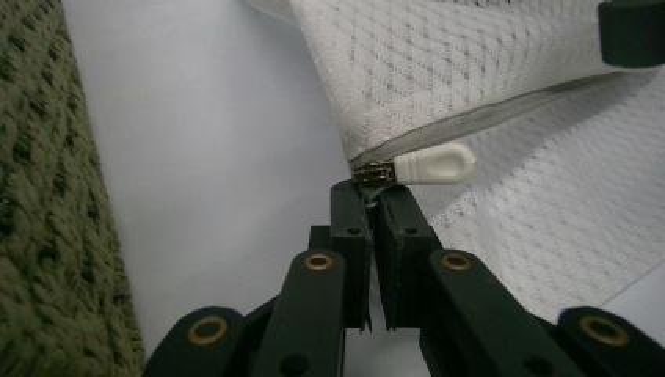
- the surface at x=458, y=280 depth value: 6 centimeters
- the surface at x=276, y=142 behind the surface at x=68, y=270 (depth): 7 centimeters
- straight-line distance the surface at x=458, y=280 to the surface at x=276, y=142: 11 centimeters
